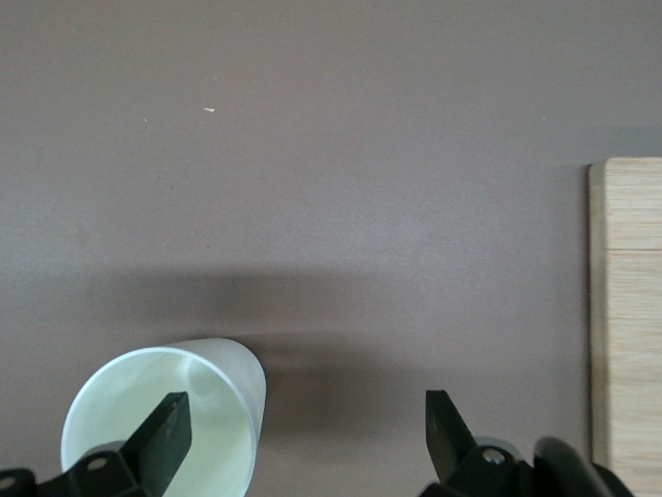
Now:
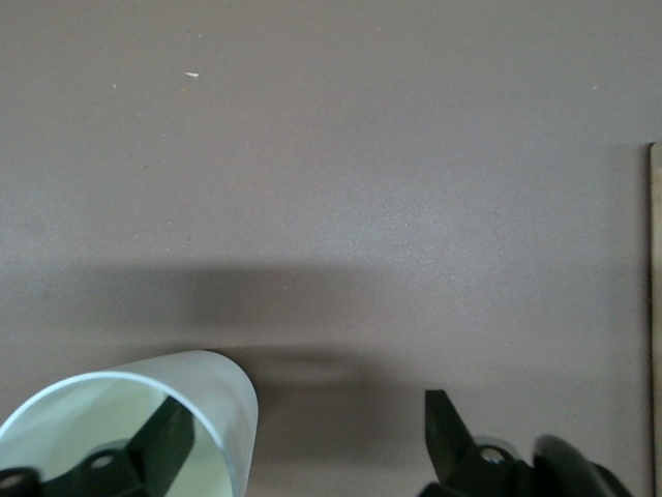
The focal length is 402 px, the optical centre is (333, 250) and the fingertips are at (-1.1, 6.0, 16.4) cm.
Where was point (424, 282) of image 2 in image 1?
[402, 280]
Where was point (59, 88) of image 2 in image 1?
[100, 122]
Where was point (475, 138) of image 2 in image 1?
[444, 160]
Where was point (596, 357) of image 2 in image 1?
[545, 342]
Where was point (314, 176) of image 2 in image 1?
[311, 193]
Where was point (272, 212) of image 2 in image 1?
[276, 224]
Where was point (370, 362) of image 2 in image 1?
[358, 347]
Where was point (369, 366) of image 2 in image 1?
[358, 350]
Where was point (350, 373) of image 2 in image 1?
[341, 356]
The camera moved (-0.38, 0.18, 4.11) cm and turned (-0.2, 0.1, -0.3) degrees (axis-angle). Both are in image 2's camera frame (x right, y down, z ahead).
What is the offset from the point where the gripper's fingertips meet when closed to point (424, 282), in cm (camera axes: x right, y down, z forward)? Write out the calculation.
In image 1: (402, 280)
Lens distortion: small
Corrected for the turn = (402, 280) rotated by (0.2, -0.1, 0.3) degrees = (401, 279)
Disparity in x = 401 - 424 = -23 px
Pixels from centre = 401 - 333 = 68 px
Depth = (focal length * move right - pixels from centre * move ahead) / disparity = (402 * (-0.38) - 68 * 4.11) / (-23) = (-152.76 - 279.48) / (-23) = -432.24 / (-23) = 18.8 cm
Right of the camera = (x - centre x) * depth / focal length = (424 - 333) * 18.8 / 402 = 4.3 cm
Down from the camera = (y - centre y) * depth / focal length = (282 - 250) * 18.8 / 402 = 1.5 cm
Offset = (right, down, depth) - fingertips = (4.3, 1.5, 18.8) - (-1.1, 6.0, 16.4) = (5.4, -4.5, 2.4) cm
Would closing now pinch that exact spot? no
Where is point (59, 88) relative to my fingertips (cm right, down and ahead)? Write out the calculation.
In image 1: (100, 122)
Lens distortion: small
Corrected for the turn = (100, 122) rotated by (0.2, -0.1, 0.3) degrees = (99, 119)
Disparity in x = 99 - 59 = 40 px
Pixels from centre = 99 - 333 = -234 px
Depth = (focal length * move right - pixels from centre * move ahead) / disparity = (402 * (-0.38) - (-234) * 4.11) / 40 = (-152.76 - (-961.74)) / 40 = 808.98 / 40 = 20.2 cm
Right of the camera ≈ -14.0 cm
Down from the camera ≈ -8.2 cm
Offset = (right, down, depth) - fingertips = (-14.0, -8.2, 20.2) - (-1.1, 6.0, 16.4) = (-12.9, -14.2, 3.8) cm
Would closing now pinch that exact spot? no
